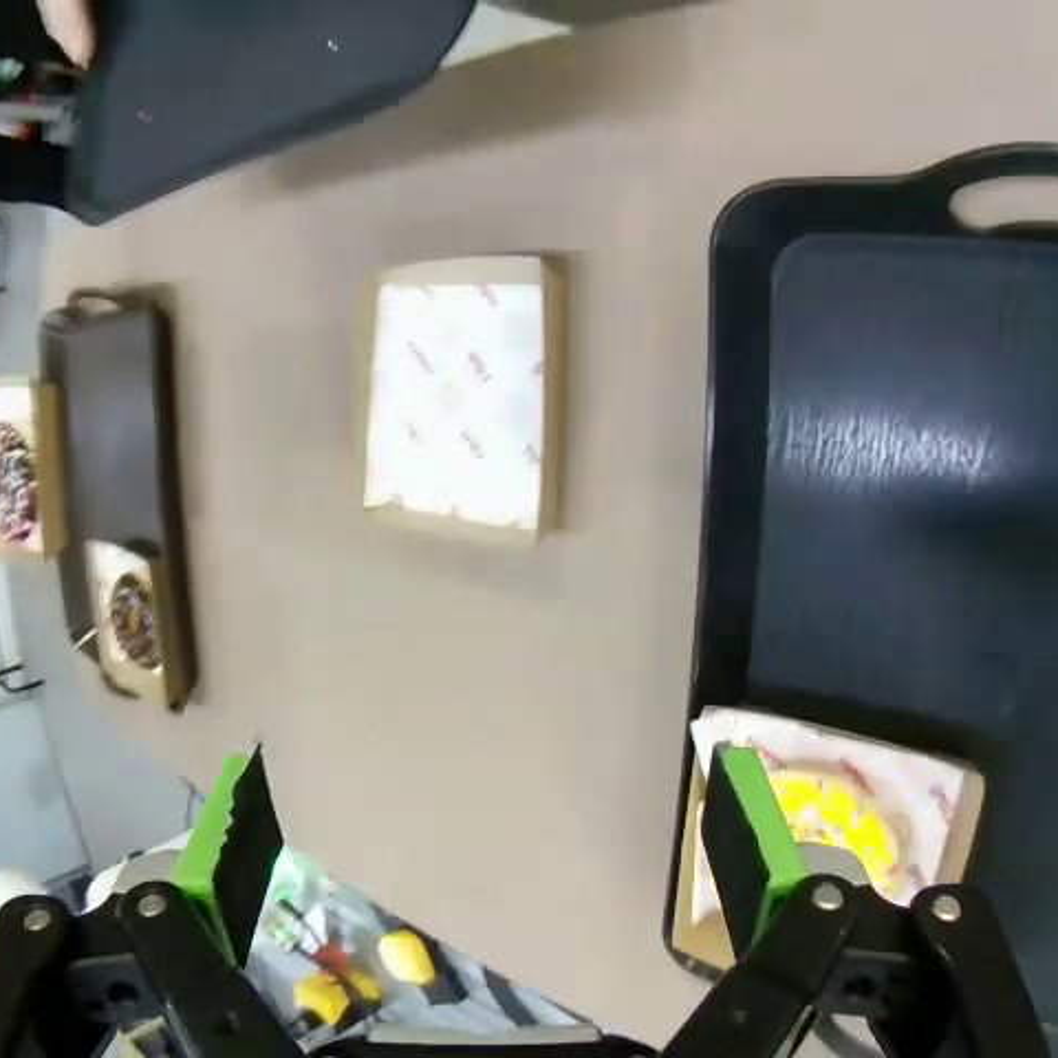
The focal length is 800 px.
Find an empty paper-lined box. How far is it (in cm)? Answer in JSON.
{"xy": [459, 395], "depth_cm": 43.5}
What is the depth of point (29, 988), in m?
0.075
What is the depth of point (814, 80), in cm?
27.9
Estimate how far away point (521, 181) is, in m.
0.386
